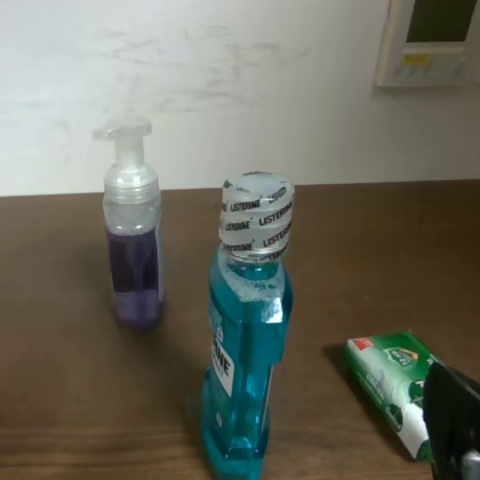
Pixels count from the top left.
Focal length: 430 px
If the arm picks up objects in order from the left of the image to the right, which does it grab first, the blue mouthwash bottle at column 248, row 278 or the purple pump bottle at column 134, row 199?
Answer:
the purple pump bottle
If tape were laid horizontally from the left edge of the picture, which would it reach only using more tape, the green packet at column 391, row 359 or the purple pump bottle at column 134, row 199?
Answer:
the green packet
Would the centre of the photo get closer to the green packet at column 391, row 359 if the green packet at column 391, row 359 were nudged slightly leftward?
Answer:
yes
